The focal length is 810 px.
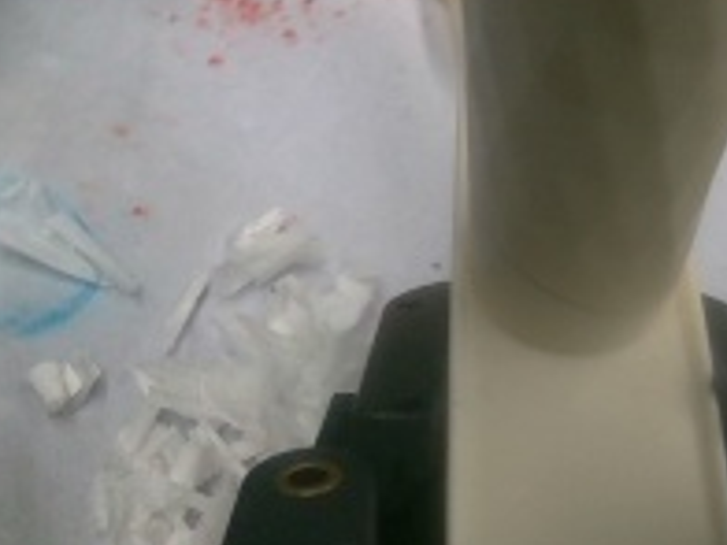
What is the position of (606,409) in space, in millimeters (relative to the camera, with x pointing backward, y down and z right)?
(-80, 14, 25)

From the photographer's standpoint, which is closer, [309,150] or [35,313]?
[35,313]

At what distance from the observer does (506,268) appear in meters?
0.09

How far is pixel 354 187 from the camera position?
25.7 centimetres

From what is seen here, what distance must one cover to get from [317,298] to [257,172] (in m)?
0.05

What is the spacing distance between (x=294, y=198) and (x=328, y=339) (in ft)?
0.16

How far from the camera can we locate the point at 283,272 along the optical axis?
22.9 cm

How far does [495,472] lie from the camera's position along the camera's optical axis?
77mm

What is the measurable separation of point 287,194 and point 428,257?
46 millimetres

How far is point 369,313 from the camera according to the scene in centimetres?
22.8

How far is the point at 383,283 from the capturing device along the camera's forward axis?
0.24m

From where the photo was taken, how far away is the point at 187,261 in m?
0.22

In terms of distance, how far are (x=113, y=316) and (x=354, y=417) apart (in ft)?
0.45

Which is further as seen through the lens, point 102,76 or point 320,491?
point 102,76

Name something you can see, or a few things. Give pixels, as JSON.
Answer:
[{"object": "cream brush", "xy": [595, 164]}]

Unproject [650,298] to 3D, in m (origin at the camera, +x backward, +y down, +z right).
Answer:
(-0.088, 0.003, 0.033)

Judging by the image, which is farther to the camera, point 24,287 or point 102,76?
point 102,76

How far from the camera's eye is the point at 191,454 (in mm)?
189
